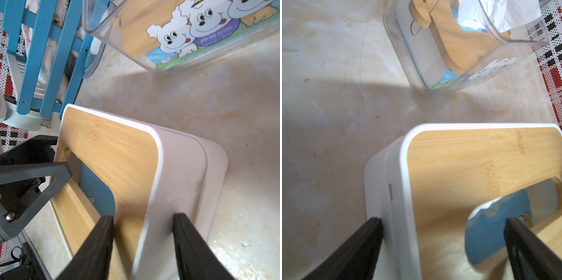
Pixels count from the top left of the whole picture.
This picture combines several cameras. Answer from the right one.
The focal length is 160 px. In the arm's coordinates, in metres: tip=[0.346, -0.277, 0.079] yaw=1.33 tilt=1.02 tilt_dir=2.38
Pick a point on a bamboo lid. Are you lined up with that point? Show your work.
Bamboo lid: pixel (458, 157)
Where the gripper would land if lowered vertically: (396, 219)
Gap right in the image ≈ -0.006 m, ignoring height (the point only appears right of the landing spot because of the viewpoint)
Gap up in the image ≈ 0.036 m
Image right, in the arm's axes = (cos(yaw), sin(yaw)) = (cos(1.33), sin(1.33)) = (0.238, 0.971)
Image up, in the arm's axes = (-sin(yaw), cos(yaw)) = (-0.971, 0.238)
Move = gap right × image right + gap up × image up = -0.006 × (0.238, 0.971) + 0.036 × (-0.971, 0.238) = (-0.036, 0.003) m
Target = tip + move = (0.346, -0.277) + (-0.036, 0.003) = (0.310, -0.274) m
Distance to move = √((-0.036)² + 0.003²) = 0.036 m
Lined up (within 0.02 m)? 0.036 ≥ 0.02, so no
